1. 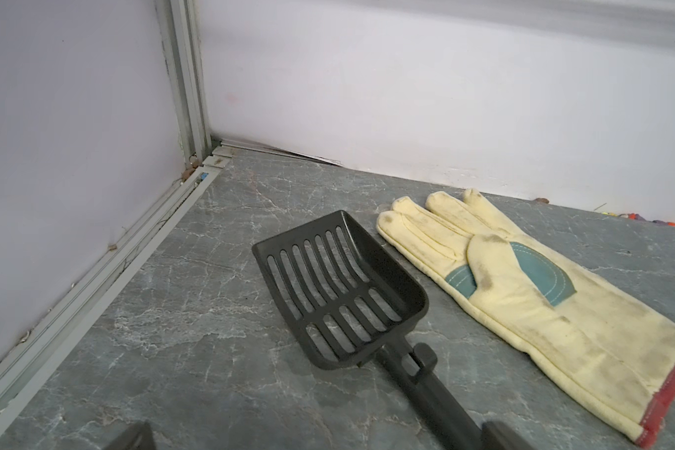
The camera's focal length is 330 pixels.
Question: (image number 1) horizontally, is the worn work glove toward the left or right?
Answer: right

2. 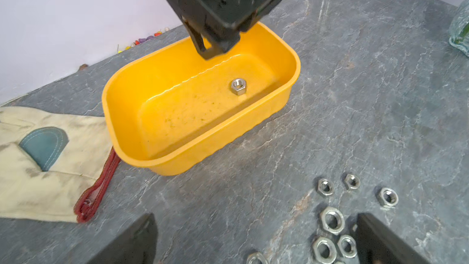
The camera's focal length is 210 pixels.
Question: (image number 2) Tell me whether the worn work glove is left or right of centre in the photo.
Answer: left

